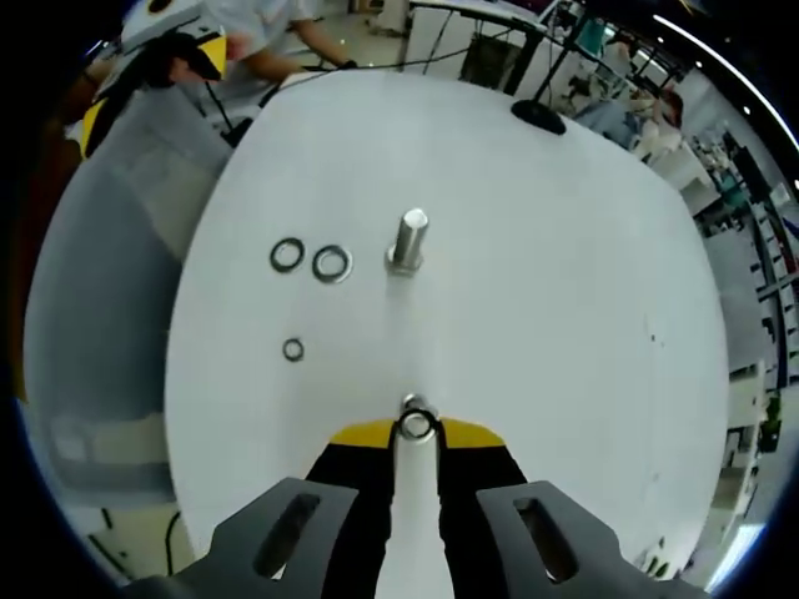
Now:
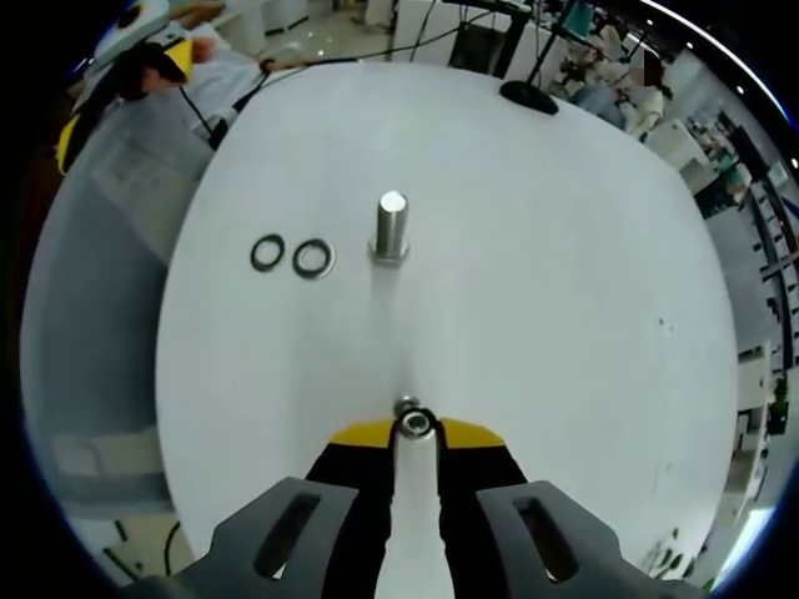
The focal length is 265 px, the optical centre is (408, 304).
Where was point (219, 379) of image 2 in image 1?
[232, 373]
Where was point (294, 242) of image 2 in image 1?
[313, 247]
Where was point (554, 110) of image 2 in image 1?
[562, 130]
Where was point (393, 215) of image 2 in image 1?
[415, 230]
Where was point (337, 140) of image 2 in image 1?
[356, 150]
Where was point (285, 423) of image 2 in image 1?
[297, 418]
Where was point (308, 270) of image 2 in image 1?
[327, 274]
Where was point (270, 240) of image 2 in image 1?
[290, 242]
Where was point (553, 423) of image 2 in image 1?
[547, 429]
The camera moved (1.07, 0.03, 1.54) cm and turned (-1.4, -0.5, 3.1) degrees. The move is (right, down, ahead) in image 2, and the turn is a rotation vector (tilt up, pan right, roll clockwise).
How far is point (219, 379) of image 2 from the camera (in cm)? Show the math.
Same point in image 1: (232, 373)
Lens distortion: too large to triangulate
Depth ≈ 16.4 cm
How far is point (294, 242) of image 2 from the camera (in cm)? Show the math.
Same point in image 1: (313, 247)
Lens distortion: too large to triangulate
Depth ≈ 20.3 cm
